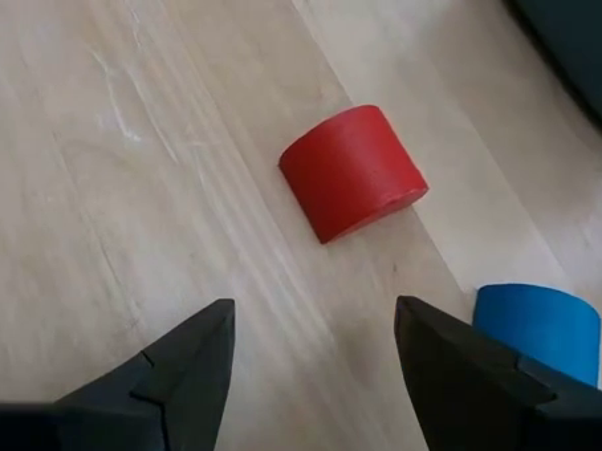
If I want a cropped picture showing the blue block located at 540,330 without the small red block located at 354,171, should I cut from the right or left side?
left
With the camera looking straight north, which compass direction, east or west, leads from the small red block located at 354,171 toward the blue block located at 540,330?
east
